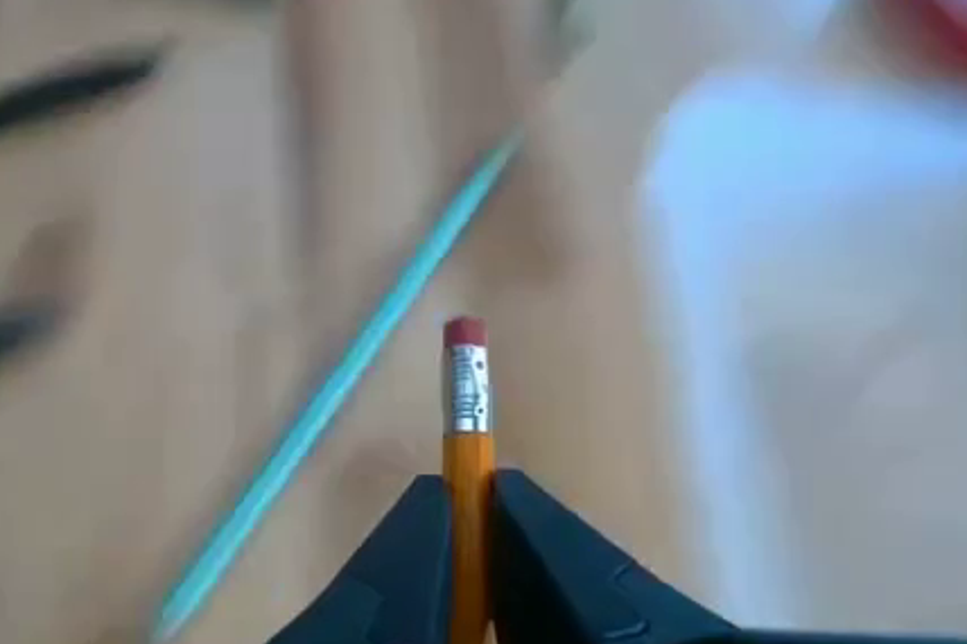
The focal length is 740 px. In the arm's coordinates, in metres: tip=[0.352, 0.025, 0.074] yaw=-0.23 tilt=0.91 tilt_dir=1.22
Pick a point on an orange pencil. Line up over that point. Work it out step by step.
Orange pencil: at (464, 421)
Where the gripper would land: (388, 624)
Error right in the image ≈ -0.001 m
Error up in the image ≈ 0.010 m
Image right, in the arm's axes = (cos(yaw), sin(yaw)) = (cos(-0.23), sin(-0.23)) = (0.974, -0.228)
Image up, in the arm's axes = (-sin(yaw), cos(yaw)) = (0.228, 0.974)
Move = error right × image right + error up × image up = -0.001 × (0.974, -0.228) + 0.010 × (0.228, 0.974) = (0.001, 0.010) m
Goal = tip + move = (0.352, 0.025) + (0.001, 0.010) = (0.353, 0.035) m
Length of the move = √(0.001² + 0.010²) = 0.010 m
Lined up before the move (within 0.02 m)? 0.010 < 0.02, so yes
